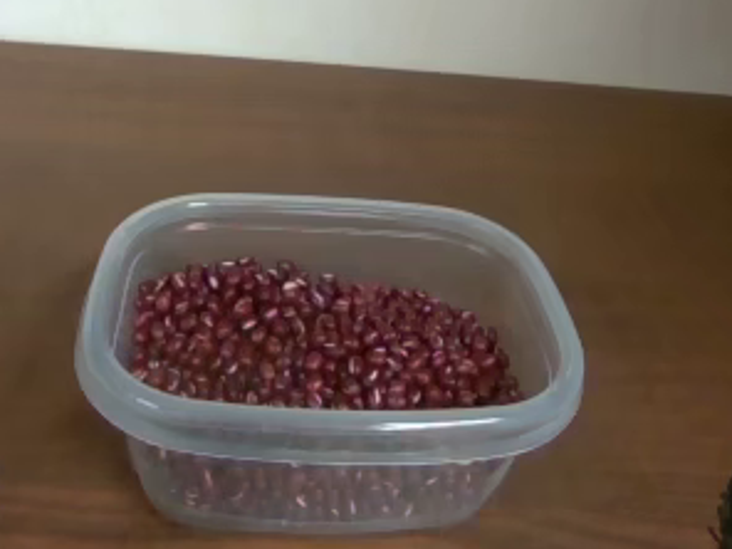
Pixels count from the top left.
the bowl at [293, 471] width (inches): 6.1
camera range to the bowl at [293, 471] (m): 0.242
